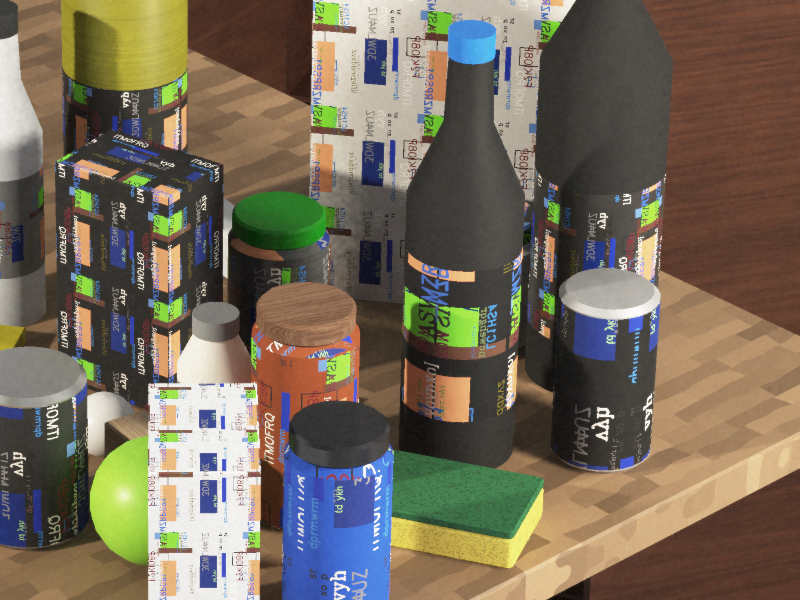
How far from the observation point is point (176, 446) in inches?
84.94

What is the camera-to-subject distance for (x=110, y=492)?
230.4cm

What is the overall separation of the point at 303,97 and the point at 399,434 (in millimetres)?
1184

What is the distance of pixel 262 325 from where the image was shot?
2.323 metres

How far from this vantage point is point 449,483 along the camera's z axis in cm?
238.4

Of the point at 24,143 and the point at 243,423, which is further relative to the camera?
the point at 24,143

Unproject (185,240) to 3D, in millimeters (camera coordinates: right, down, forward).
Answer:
(-141, -39, 2460)

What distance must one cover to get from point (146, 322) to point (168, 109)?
0.655 ft

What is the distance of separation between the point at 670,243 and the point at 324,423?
119.2 cm

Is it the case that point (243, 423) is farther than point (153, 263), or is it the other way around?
point (153, 263)

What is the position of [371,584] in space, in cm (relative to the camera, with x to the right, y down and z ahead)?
(-1.7, 17.2, 226.5)

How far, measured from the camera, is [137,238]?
245.7cm

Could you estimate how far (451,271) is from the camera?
2380 millimetres

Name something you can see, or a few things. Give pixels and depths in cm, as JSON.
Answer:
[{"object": "bottle", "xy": [462, 273], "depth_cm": 237.9}]

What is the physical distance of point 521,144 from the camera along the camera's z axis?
258.5cm

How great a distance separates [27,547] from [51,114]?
2.123 feet

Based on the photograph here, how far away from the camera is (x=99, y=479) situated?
231.7 centimetres

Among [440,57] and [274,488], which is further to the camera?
[440,57]
